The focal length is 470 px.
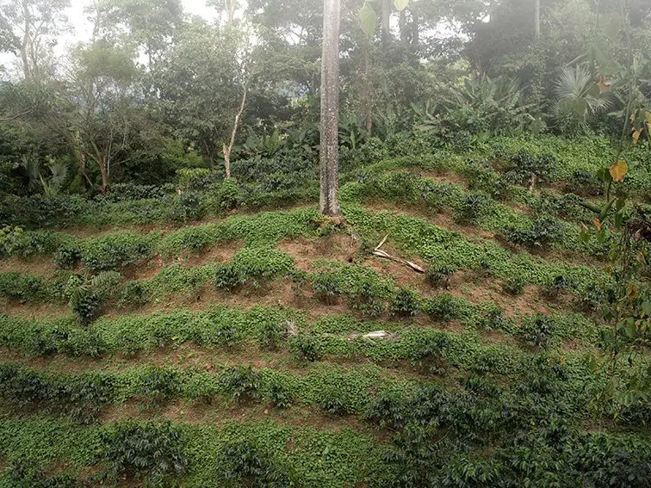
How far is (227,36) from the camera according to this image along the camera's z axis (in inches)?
492

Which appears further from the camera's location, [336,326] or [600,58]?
[336,326]

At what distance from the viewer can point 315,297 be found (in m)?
7.38

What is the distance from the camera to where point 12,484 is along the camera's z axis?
17.1ft

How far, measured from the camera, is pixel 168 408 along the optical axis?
239 inches

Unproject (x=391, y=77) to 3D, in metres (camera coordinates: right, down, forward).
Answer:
(1.86, -4.73, 13.44)

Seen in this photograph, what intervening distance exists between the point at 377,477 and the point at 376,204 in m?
5.50

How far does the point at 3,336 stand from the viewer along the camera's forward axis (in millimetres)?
8008

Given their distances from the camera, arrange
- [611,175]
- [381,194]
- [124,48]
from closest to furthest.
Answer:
1. [611,175]
2. [381,194]
3. [124,48]

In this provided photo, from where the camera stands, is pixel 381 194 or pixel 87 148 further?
pixel 87 148

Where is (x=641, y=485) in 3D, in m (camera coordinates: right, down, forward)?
(2.17, 1.66, 3.31)

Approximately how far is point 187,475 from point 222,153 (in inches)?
443

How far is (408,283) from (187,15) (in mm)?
17851

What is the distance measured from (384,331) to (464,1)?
13.0m

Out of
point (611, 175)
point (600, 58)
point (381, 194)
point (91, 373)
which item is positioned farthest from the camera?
point (381, 194)

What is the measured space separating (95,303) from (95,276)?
29.1 inches

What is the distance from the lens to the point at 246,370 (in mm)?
6011

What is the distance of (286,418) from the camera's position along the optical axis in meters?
5.63

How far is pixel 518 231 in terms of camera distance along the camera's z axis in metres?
8.48

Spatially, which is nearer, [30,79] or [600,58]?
[600,58]

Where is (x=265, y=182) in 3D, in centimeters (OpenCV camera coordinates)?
(-129, -131, 1013)

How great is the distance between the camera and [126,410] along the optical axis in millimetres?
6145

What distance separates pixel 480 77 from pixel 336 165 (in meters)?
10.1
